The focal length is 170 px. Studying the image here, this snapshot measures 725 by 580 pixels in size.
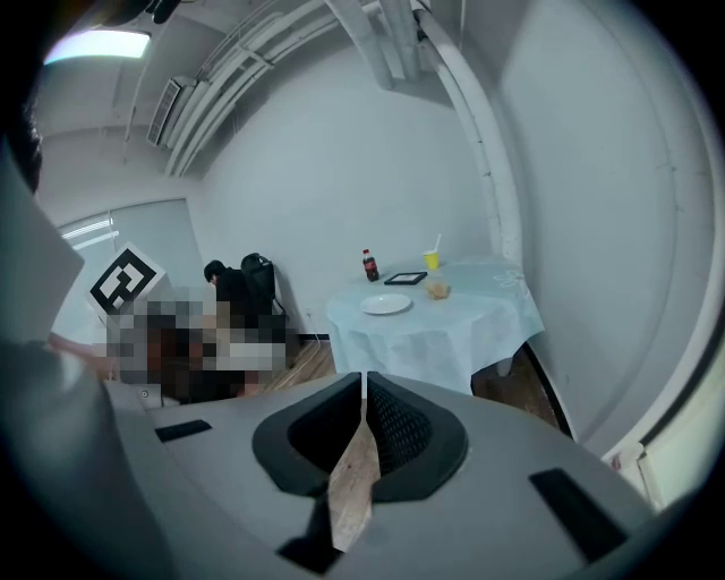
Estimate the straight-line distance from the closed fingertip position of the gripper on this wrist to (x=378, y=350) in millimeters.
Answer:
316

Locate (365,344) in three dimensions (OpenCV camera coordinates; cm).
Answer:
(0.2, 14.4, 43.8)

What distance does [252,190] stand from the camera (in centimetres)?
142.2

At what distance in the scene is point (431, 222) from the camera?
3.554ft

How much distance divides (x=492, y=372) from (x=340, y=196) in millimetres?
1583

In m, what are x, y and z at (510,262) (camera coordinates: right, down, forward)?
(0.562, -0.108, 0.542)

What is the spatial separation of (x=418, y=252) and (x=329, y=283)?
2.671 feet

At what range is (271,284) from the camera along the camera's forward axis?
64.96 inches

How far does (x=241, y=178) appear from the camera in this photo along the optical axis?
1.408 m

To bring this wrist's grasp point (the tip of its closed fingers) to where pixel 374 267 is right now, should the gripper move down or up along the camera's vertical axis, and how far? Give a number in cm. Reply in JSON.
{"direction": "up", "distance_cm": 16.2}

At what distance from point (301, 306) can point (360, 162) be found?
1431 mm

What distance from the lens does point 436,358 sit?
1.206 ft

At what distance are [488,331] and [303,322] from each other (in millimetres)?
1787

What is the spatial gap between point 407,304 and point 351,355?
0.218 meters

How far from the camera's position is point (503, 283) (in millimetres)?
423

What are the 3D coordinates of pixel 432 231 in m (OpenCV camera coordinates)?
(0.464, -0.402, 1.100)

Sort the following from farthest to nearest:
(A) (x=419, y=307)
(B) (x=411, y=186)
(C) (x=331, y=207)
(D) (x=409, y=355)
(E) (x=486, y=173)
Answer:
(C) (x=331, y=207), (B) (x=411, y=186), (E) (x=486, y=173), (A) (x=419, y=307), (D) (x=409, y=355)

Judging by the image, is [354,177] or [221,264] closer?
[354,177]

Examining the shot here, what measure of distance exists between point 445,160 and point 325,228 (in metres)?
1.015

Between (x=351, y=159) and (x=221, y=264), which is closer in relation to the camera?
(x=351, y=159)

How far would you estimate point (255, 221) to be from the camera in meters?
1.529

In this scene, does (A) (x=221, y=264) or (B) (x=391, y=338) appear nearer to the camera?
(B) (x=391, y=338)

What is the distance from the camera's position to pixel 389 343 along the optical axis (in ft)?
1.260

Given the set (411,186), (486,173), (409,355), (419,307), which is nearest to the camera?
(409,355)

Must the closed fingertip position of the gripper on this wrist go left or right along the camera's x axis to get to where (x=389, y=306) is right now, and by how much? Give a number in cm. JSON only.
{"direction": "right", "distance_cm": 8.1}

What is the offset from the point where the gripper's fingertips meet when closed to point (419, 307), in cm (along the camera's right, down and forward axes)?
(15.9, -0.5, 35.4)

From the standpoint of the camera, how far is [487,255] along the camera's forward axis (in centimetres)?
69.2
